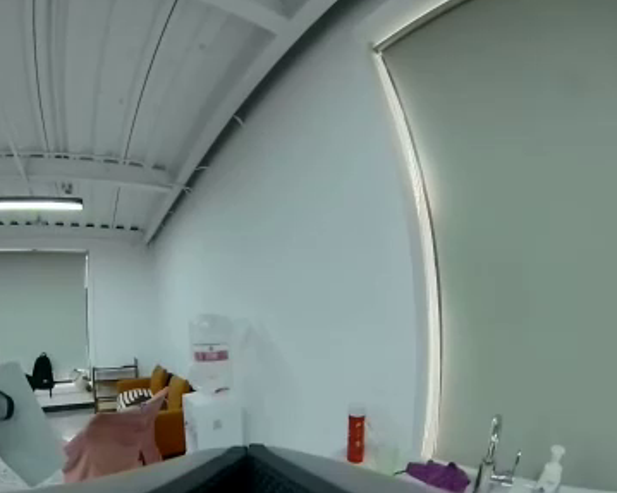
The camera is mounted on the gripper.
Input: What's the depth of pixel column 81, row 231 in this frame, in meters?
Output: approx. 3.213 meters
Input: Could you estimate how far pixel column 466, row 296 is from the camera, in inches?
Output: approx. 33.4 inches
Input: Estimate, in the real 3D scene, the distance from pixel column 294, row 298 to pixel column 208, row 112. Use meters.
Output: approx. 1.666 meters
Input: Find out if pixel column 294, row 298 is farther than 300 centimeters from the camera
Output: no
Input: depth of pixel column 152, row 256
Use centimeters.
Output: approx. 386.4 centimeters
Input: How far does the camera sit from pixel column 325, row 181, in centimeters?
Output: approx. 119.9 centimeters
